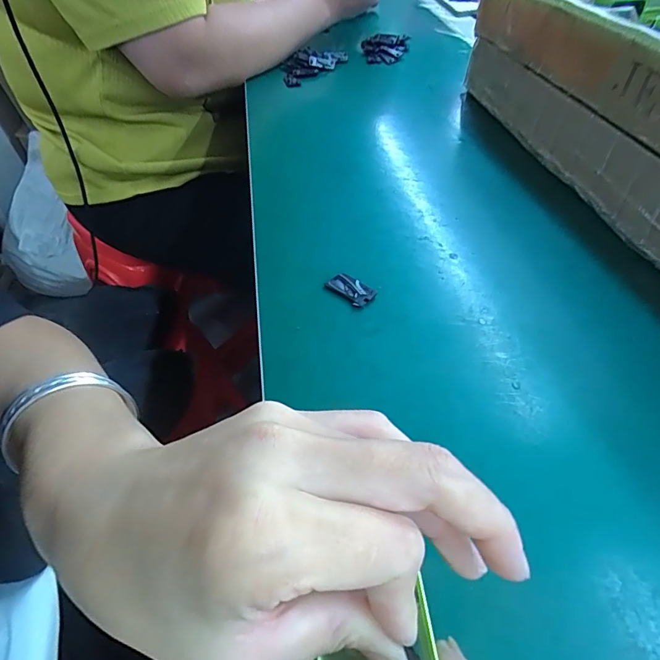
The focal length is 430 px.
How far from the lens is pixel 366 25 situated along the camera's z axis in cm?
73.0

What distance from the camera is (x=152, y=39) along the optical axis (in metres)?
0.510

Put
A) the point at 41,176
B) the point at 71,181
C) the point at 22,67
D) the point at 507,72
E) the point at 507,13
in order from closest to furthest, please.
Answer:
1. the point at 507,13
2. the point at 507,72
3. the point at 22,67
4. the point at 71,181
5. the point at 41,176

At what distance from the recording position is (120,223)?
2.325ft

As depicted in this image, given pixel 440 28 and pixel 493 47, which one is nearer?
pixel 493 47

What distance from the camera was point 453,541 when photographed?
0.488 ft

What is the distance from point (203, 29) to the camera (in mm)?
512

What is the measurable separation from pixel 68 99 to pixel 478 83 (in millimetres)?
540

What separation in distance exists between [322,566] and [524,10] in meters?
0.417

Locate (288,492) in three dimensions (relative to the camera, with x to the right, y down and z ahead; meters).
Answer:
(-0.010, 0.041, 0.110)

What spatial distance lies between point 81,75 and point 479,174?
538mm

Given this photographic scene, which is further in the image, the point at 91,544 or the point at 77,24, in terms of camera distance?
the point at 77,24

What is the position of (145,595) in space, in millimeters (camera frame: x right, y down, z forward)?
(-48, 69, 113)

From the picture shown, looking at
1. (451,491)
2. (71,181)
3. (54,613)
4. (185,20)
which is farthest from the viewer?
(71,181)

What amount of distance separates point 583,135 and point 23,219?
139.7 centimetres

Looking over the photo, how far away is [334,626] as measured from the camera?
132 millimetres

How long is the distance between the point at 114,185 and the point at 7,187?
106.6 cm

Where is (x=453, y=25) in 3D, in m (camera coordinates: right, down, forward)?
(0.187, -0.460, 0.655)

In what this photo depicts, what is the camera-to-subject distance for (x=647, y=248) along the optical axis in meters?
0.278

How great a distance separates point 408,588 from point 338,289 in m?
0.200

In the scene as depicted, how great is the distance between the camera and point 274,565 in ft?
0.329

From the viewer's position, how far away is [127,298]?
0.695 metres
